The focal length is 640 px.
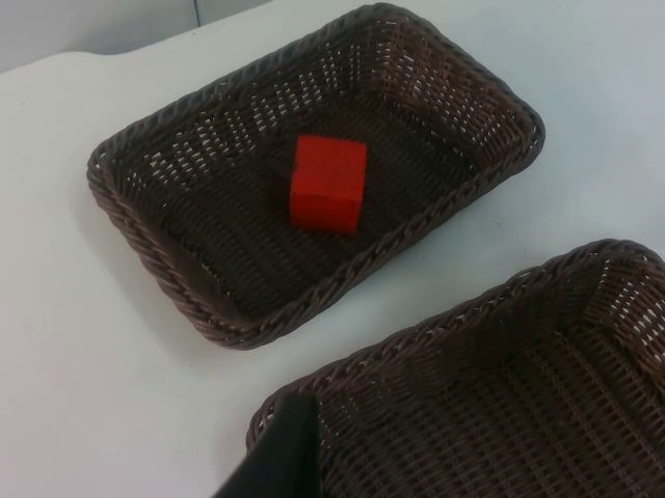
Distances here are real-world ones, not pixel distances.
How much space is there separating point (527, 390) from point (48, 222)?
1.211ft

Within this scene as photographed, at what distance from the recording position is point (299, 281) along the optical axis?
0.454 metres

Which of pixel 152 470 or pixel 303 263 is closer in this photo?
pixel 152 470

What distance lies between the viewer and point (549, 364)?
1.427ft

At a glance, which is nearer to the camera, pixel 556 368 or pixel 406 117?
pixel 556 368

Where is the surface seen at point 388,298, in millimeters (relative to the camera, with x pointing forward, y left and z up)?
(468, -37, -28)

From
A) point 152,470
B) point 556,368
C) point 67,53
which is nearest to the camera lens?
point 152,470

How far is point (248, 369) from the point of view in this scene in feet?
1.428

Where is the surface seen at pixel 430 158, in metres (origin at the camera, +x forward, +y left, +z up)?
(0.518, -0.076, 0.083)

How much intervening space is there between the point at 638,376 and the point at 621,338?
0.088 feet

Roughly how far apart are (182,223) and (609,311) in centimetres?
31.1

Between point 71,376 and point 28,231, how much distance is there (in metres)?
0.125

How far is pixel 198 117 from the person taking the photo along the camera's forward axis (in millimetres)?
468

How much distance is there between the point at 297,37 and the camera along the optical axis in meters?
0.601

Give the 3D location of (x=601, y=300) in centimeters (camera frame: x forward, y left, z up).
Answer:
(43.9, -18.0, -2.7)

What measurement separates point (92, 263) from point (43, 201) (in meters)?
0.072

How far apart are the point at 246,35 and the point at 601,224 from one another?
1.173 feet

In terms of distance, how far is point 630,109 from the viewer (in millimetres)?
576

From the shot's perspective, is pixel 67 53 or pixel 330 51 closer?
pixel 330 51

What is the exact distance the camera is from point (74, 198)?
49.9 cm

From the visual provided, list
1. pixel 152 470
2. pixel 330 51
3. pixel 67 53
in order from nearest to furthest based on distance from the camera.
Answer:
pixel 152 470, pixel 330 51, pixel 67 53

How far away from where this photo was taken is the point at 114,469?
0.399 meters

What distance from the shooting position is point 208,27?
60.3cm
